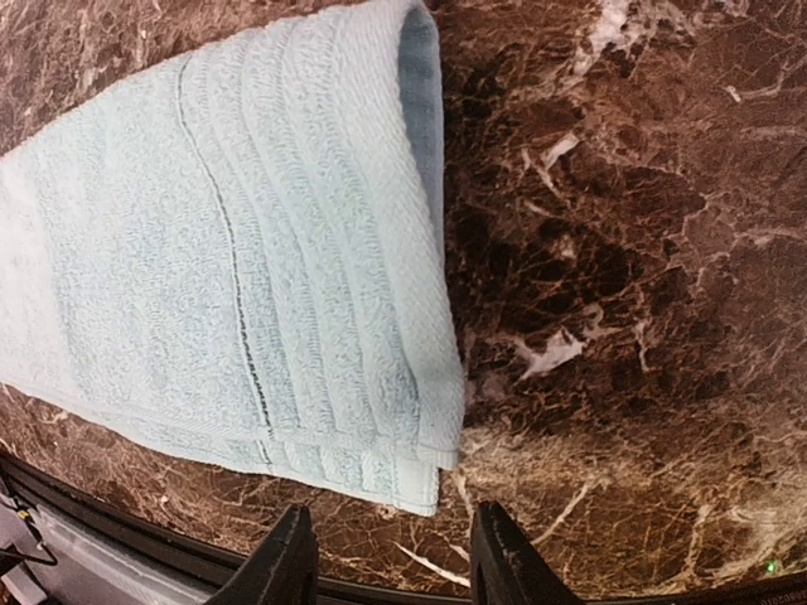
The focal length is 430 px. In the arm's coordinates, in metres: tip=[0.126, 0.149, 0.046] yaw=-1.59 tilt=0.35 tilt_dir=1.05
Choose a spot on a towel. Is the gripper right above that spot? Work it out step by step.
Towel: at (222, 282)
Going straight down, the gripper lands at: (426, 452)
Offset right in the image ≈ -0.072 m
Offset up in the image ≈ 0.046 m
Image right, in the arm's axes = (cos(yaw), sin(yaw)) = (cos(-1.59), sin(-1.59)) = (-0.019, -1.000)
Image up, in the arm's axes = (-sin(yaw), cos(yaw)) = (1.000, -0.019)
Move = offset right · image right + offset up · image up = -0.072 · (-0.019, -1.000) + 0.046 · (1.000, -0.019) = (0.047, 0.071) m
New position = tip + move = (0.126, 0.149) + (0.047, 0.071) = (0.173, 0.220) m
Length of the move = √(0.047² + 0.071²) = 0.085 m
Lined up (within 0.02 m)? 0.085 ≥ 0.02, so no
